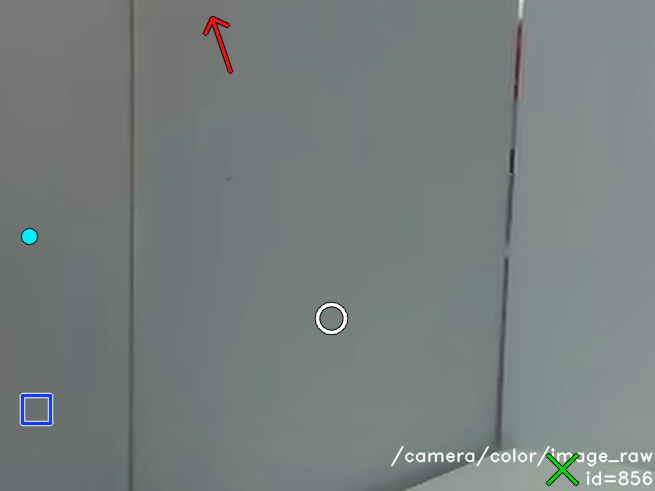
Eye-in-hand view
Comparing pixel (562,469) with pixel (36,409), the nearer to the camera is pixel (36,409).
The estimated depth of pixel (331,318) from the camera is eighty-one centimetres.
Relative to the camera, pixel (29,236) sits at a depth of sixty centimetres.
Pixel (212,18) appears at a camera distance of sixty-nine centimetres.
